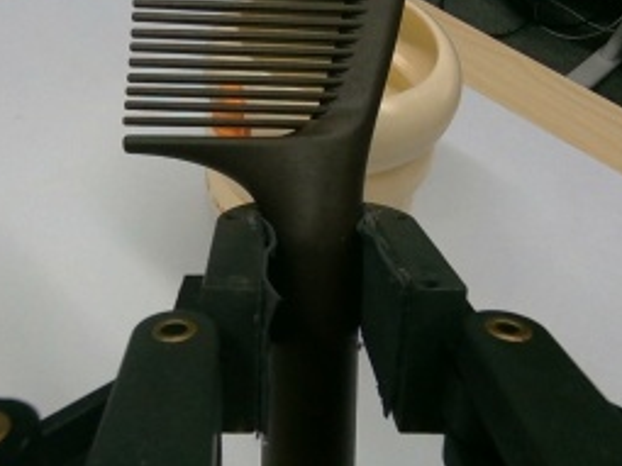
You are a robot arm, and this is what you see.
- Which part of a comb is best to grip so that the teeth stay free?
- By its handle.
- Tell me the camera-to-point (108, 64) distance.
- Around 32.2 centimetres.
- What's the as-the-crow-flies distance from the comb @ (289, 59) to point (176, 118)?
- Around 2.3 centimetres.
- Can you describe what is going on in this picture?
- A dark gripper is holding a wide-toothed comb by its handle above a pale surface. Behind the comb is a rounded cream-coloured container with a patch of orange visible near it. A light wooden edge and a dark area with cables can be seen in the top right.
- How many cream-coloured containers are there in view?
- There is one cream-coloured container.
